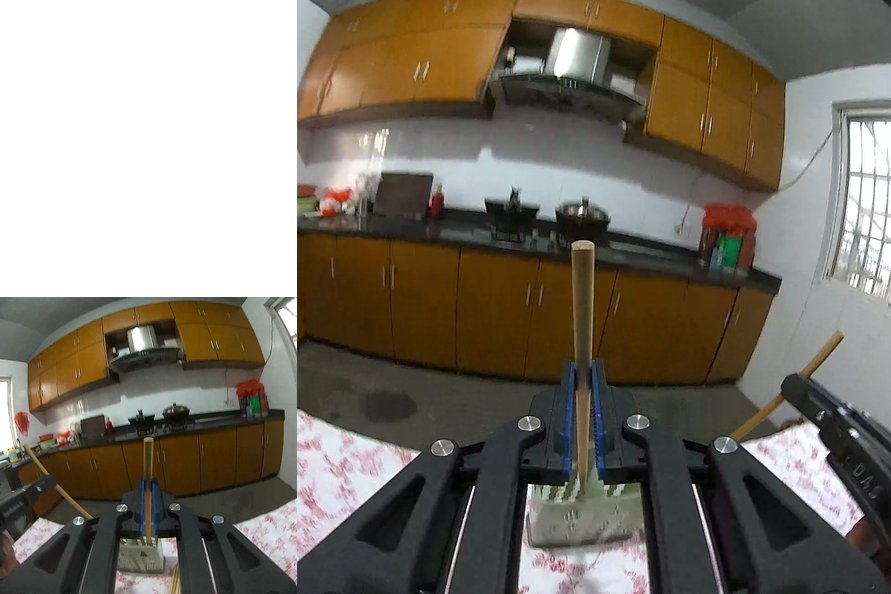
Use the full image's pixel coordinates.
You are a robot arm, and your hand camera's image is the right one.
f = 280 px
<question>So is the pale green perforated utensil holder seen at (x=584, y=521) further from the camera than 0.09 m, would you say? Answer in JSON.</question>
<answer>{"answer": true}</answer>
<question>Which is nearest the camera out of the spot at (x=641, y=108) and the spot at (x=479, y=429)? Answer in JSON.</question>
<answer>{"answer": "spot at (x=479, y=429)"}</answer>
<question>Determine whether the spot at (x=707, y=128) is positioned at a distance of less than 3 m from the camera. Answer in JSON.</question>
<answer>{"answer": true}</answer>
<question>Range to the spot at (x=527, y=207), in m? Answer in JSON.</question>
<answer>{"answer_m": 1.33}</answer>
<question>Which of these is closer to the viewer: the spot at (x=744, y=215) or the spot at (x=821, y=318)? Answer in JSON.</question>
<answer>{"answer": "spot at (x=821, y=318)"}</answer>
